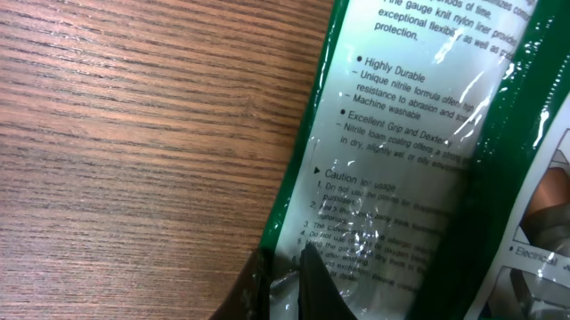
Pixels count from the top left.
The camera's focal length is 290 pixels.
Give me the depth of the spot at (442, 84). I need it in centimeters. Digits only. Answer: 9.2
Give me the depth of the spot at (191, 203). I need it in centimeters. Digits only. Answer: 9.4
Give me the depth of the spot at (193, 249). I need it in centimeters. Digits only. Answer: 9.7
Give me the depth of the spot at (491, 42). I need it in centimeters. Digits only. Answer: 9.1
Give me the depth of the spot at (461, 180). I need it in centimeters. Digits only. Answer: 10.1
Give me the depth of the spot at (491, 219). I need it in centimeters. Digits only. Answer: 10.1
